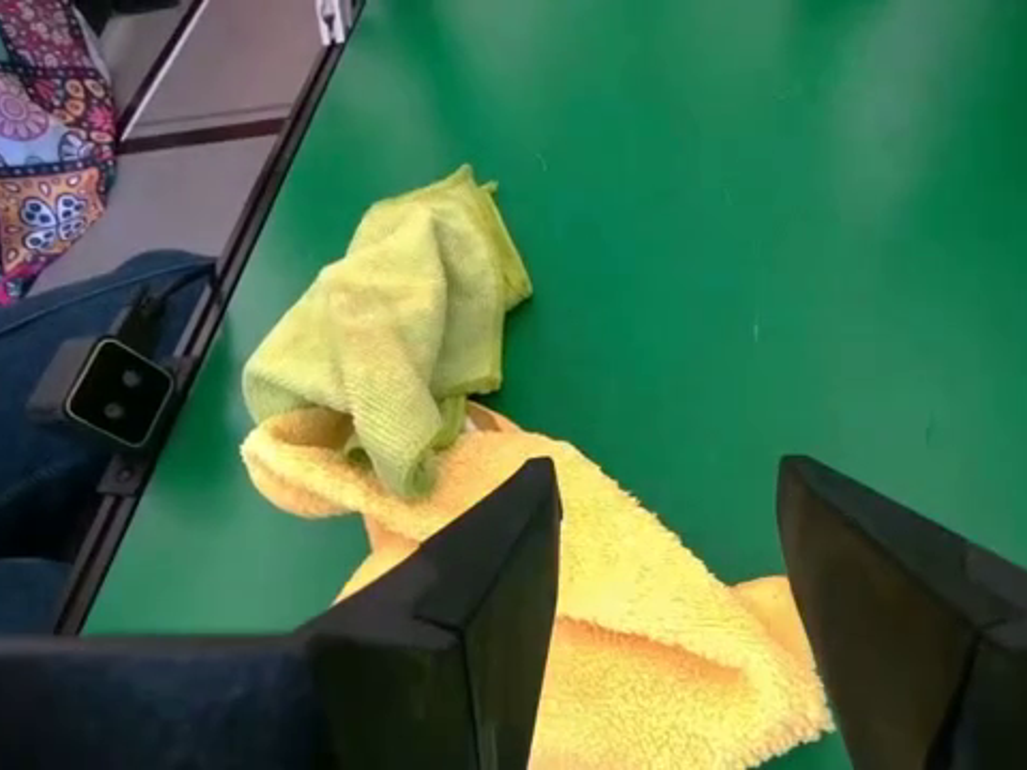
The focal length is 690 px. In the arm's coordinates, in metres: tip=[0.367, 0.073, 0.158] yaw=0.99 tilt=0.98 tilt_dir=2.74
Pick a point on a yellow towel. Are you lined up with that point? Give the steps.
Yellow towel: pixel (679, 672)
Going straight down, the gripper lands at: (740, 673)
Error right in the image ≈ -0.019 m
Error up in the image ≈ 0.002 m
Image right, in the arm's axes = (cos(yaw), sin(yaw)) = (cos(0.99), sin(0.99)) = (0.549, 0.836)
Image up, in the arm's axes = (-sin(yaw), cos(yaw)) = (-0.836, 0.549)
Move = error right · image right + error up · image up = -0.019 · (0.549, 0.836) + 0.002 · (-0.836, 0.549) = (-0.012, -0.015) m
New position = tip + move = (0.367, 0.073) + (-0.012, -0.015) = (0.355, 0.058) m
Length of the move = √((-0.012)² + (-0.015)²) = 0.019 m
Lined up (within 0.02 m)? 0.019 < 0.02, so yes
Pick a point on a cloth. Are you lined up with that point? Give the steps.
Cloth: pixel (379, 351)
Going straight down, the gripper lands at: (740, 673)
Error right in the image ≈ -0.112 m
Error up in the image ≈ 0.103 m
Image right, in the arm's axes = (cos(yaw), sin(yaw)) = (cos(0.99), sin(0.99)) = (0.549, 0.836)
Image up, in the arm's axes = (-sin(yaw), cos(yaw)) = (-0.836, 0.549)
Move = error right · image right + error up · image up = -0.112 · (0.549, 0.836) + 0.103 · (-0.836, 0.549) = (-0.148, -0.037) m
New position = tip + move = (0.367, 0.073) + (-0.148, -0.037) = (0.219, 0.036) m
Length of the move = √((-0.148)² + (-0.037)²) = 0.153 m
Lined up (within 0.02 m)? 0.153 ≥ 0.02, so no
